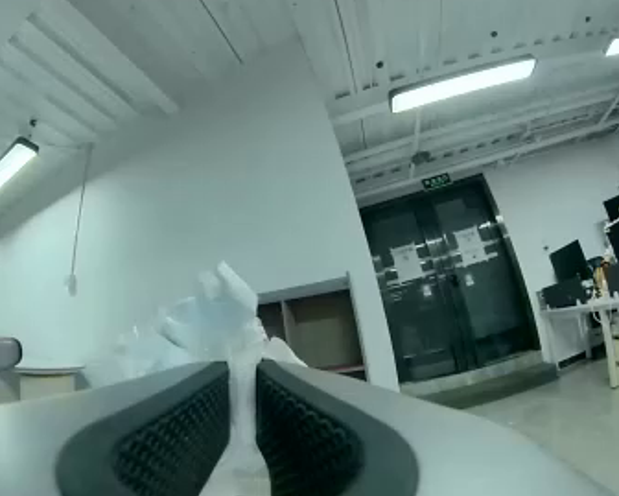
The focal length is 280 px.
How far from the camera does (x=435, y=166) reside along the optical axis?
3.404 metres

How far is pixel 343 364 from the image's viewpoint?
102.8 centimetres

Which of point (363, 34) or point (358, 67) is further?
point (358, 67)

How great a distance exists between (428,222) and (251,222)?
3.049 meters

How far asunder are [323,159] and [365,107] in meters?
1.146

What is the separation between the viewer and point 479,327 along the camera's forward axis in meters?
3.225

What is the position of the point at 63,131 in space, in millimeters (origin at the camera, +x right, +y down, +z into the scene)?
(-2022, -981, 1645)

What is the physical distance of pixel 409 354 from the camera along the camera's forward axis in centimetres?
335.9

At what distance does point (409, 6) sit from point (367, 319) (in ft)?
6.369

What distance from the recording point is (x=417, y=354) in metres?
3.332

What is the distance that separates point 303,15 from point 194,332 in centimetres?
197.4

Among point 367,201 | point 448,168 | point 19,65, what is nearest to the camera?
point 19,65

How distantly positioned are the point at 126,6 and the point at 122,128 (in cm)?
102.7

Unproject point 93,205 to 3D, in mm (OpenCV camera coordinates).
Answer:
(-1587, -306, 1651)

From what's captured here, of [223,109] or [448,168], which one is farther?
[448,168]

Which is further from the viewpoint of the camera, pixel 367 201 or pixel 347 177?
pixel 367 201

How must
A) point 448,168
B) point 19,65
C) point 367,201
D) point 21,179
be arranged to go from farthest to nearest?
point 367,201 → point 448,168 → point 21,179 → point 19,65

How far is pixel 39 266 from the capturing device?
1.683 metres

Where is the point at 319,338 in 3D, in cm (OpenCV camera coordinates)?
(4.5, 34.9, 107.2)

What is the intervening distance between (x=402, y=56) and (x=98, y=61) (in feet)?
7.206

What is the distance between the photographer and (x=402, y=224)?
3.779 meters

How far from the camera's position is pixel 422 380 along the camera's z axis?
322.4cm

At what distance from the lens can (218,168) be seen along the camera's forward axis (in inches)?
55.71
